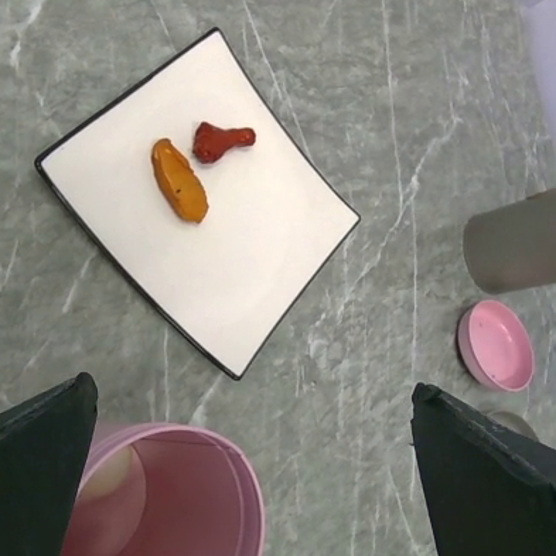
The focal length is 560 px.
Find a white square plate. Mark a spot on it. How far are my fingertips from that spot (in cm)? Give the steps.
Where the fingertips would meet: at (251, 393), depth ~ 14.9 cm
White square plate: at (227, 275), depth ~ 45.7 cm
Ahead = object depth - fingertip depth = 45.7 - 14.9 = 30.8 cm
Right of the fingertips ~ -3.3 cm
Down from the fingertips ~ -6.1 cm
Total distance = sqrt(ahead**2 + right**2 + down**2) = sqrt(30.8**2 + (-3.3)**2 + (-6.1)**2) = 31.6 cm
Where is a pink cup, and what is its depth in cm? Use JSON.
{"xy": [160, 553], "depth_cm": 34.5}
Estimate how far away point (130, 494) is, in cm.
39.1
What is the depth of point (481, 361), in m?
0.659
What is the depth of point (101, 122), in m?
0.404
